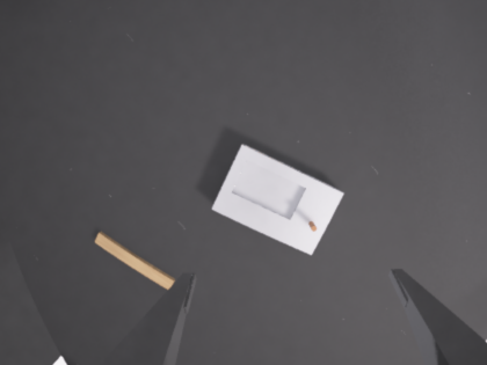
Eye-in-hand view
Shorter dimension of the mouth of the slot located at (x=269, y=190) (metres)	0.040 m
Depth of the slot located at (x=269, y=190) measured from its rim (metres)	0.007 m
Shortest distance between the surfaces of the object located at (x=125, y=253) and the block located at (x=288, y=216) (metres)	0.113 m
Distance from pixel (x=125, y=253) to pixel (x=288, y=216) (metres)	0.211 m
